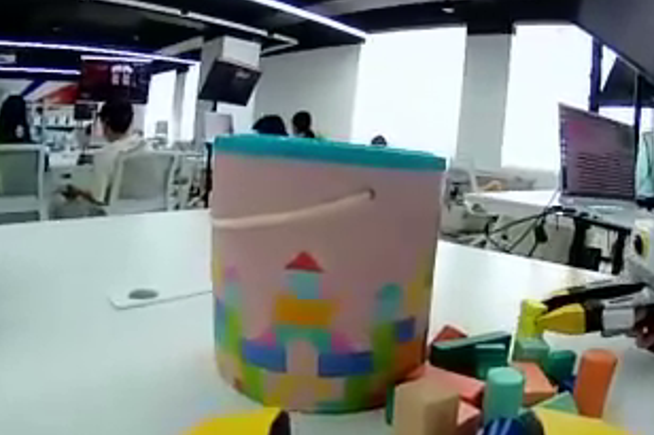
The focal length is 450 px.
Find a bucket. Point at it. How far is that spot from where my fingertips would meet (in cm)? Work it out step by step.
Where the fingertips would meet: at (386, 394), depth ≈ 12.4 cm
Bucket: at (325, 225), depth ≈ 29.4 cm
Ahead = object depth - fingertip depth = 29.4 - 12.4 = 17.0 cm
Right of the fingertips ≈ -4.3 cm
Down from the fingertips ≈ -4.8 cm
Total distance = sqrt(ahead^2 + right^2 + down^2) = sqrt(17.0^2 + (-4.3)^2 + (-4.8)^2) = 18.2 cm
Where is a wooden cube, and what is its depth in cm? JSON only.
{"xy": [423, 404], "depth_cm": 24.5}
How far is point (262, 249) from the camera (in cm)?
30.1
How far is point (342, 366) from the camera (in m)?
0.315
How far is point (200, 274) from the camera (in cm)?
61.6
